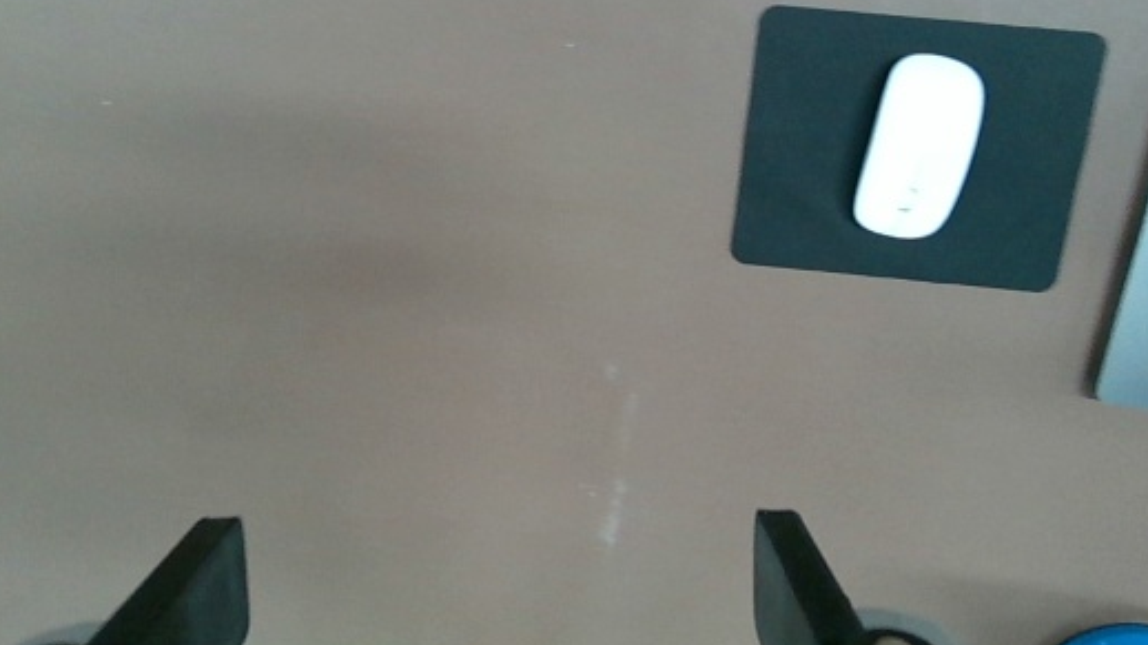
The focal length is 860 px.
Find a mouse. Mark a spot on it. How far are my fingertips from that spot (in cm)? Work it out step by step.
Where the fingertips would meet: pixel (504, 529), depth ≈ 16.4 cm
Mouse: pixel (918, 160), depth ≈ 51.8 cm
Forward = object depth - fingertip depth = 51.8 - 16.4 = 35.4 cm
Right of the fingertips ≈ 22.8 cm
Down from the fingertips ≈ -8.9 cm
Straight-line distance = sqrt(forward^2 + right^2 + down^2) = sqrt(35.4^2 + 22.8^2 + (-8.9)^2) = 43.0 cm
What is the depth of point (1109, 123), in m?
0.516
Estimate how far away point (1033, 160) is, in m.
0.525
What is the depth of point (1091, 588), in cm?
59.4
